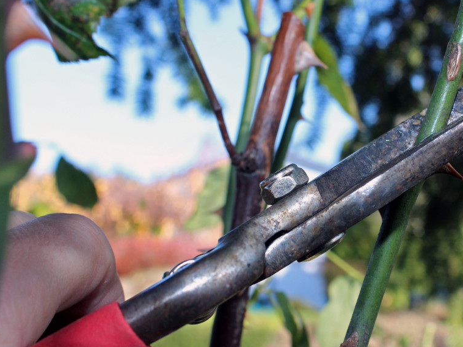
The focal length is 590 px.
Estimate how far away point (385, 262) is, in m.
0.146
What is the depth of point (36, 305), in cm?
13.2
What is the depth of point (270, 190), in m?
0.157
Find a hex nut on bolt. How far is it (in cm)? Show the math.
Position in the image: (283, 183)
Edge pixels: (262, 195), (303, 171)
Size in the image = √((303 − 262)² + (195 − 171)²) = 48 px
Real size ≈ 1.3 cm
Depth = focal length × real size ÷ size in the image = 590 × 1.3 ÷ 48 = 16.0 cm
